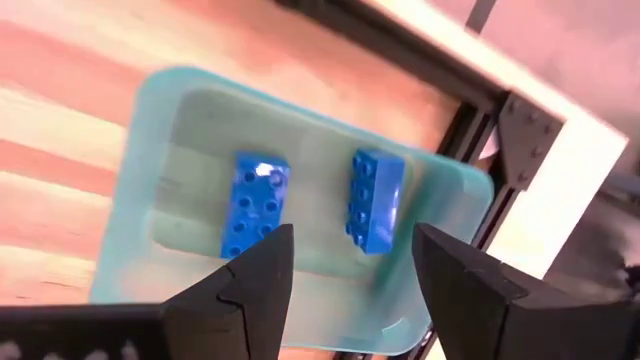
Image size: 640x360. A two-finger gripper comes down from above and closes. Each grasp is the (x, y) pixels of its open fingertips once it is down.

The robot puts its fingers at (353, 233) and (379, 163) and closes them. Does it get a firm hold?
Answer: No

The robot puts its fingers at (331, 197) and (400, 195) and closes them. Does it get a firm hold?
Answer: Yes

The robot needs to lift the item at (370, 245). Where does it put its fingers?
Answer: [[322, 190], [409, 186]]

